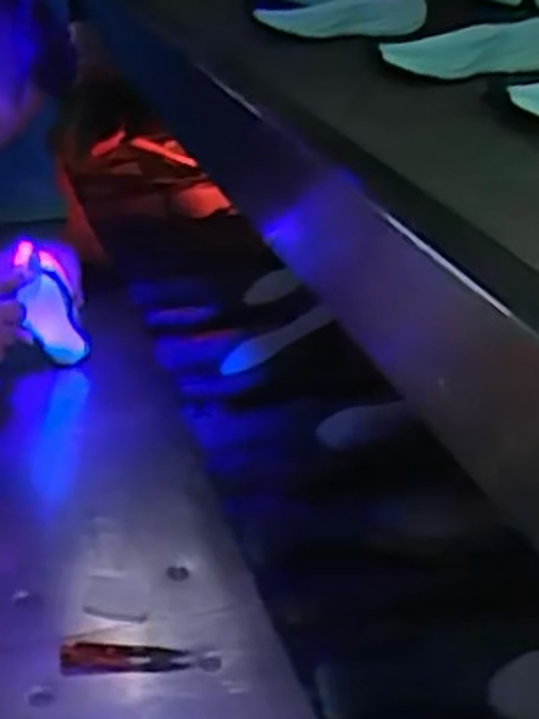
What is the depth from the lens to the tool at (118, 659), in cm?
79.6
